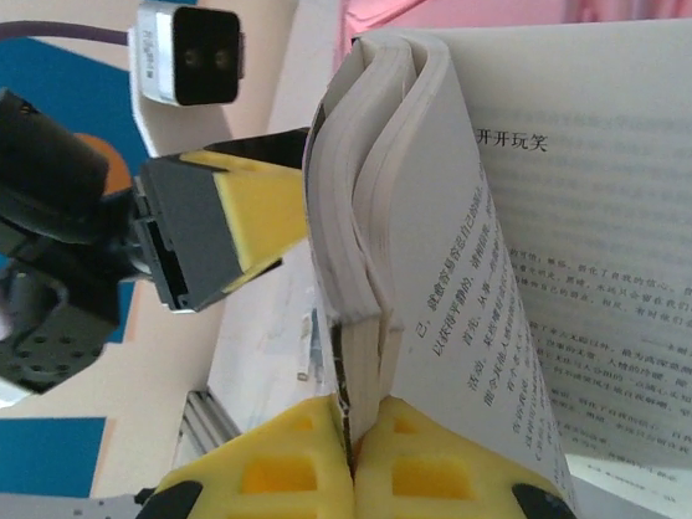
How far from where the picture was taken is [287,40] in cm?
82.3

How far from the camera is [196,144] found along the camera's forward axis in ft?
0.802

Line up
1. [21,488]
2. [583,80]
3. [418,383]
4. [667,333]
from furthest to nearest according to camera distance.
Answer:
[21,488] → [667,333] → [583,80] → [418,383]

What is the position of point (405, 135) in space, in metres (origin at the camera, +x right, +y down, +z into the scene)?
(0.013, -0.026, 0.103)

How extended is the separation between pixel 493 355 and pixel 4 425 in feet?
2.658

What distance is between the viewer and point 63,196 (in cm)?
24.2

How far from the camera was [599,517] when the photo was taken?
267 millimetres

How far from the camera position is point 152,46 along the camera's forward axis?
211mm

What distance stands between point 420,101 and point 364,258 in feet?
0.159

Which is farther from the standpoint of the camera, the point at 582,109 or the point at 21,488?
the point at 21,488

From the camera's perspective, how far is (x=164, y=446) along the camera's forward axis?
86.0 centimetres

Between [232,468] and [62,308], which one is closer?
[232,468]

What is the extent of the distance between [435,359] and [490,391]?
1.26 inches

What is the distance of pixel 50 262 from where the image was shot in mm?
264

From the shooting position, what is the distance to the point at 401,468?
71 millimetres

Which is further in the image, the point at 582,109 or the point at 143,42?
the point at 143,42

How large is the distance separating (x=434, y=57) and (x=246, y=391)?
2.000ft

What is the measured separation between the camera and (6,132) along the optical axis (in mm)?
220

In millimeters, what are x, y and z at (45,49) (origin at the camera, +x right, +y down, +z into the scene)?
(-411, -288, 655)

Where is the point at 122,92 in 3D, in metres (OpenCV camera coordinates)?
(-0.332, -0.248, 0.714)

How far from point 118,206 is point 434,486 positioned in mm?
237

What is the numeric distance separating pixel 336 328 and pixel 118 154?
754 mm

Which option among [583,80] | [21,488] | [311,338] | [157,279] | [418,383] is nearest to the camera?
[418,383]
